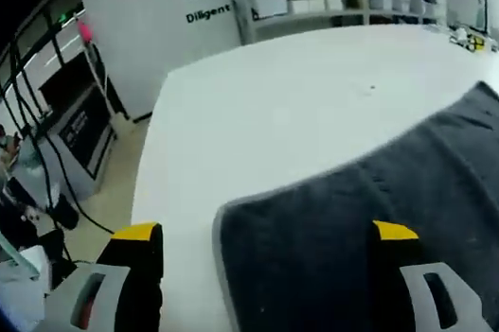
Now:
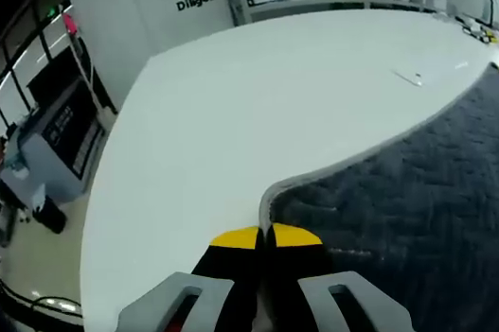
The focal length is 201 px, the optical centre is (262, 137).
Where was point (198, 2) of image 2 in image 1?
[206, 15]
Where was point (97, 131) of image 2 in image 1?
[109, 134]
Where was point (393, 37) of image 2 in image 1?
[371, 54]
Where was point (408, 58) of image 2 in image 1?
[376, 72]
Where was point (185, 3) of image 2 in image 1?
[194, 15]
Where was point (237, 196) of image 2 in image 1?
[242, 158]
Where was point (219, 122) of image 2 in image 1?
[232, 121]
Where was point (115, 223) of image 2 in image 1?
[163, 181]
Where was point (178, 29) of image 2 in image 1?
[187, 41]
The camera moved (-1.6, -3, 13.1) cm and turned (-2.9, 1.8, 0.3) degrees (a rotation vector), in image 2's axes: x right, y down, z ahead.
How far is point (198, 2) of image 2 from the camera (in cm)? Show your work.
Match in image 1: (206, 15)
Lens distortion: too large to triangulate
Depth by eye ≈ 210.9 cm
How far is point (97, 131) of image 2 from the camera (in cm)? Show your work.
Match in image 1: (109, 134)
Lens distortion: too large to triangulate
Depth by eye ≈ 176.4 cm
